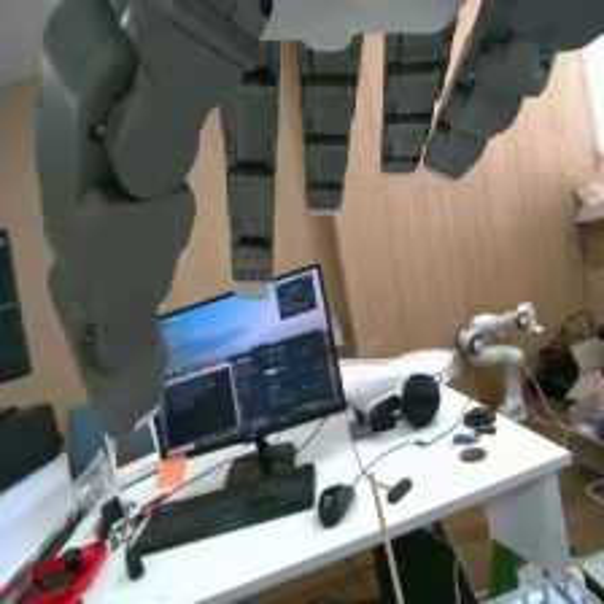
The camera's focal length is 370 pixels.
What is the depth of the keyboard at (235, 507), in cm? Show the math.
True span ≈ 43.3 cm
Endpoints: (140, 534), (314, 485)
Span in the image = √((314 − 140)² + (534 − 485)²) = 181 px
Depth = focal length × true span ÷ span in the image = 370 × 43.3 ÷ 181 = 88.5 cm
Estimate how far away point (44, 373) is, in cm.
259.8
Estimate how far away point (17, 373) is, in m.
1.054
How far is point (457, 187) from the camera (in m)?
2.757
